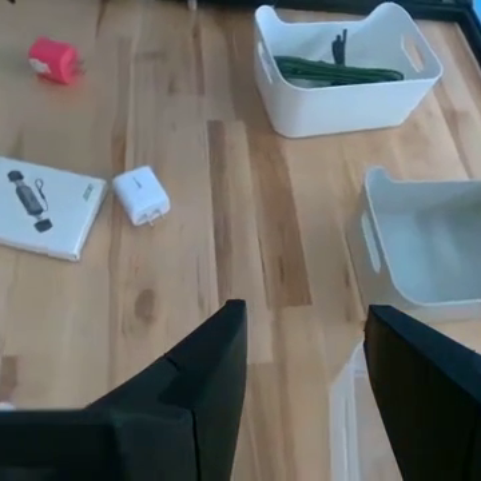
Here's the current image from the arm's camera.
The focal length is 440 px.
Operator: Could you work out how far sideways the hand must move to line up with the white box near [26, 207]? Measure in m.
Robot: Left: 0.233 meters.
Operator: Given the gripper's current pointing direction, how far ahead of the fingertips is the white box near [26, 207]? Measure in m.
Robot: 0.280 meters.
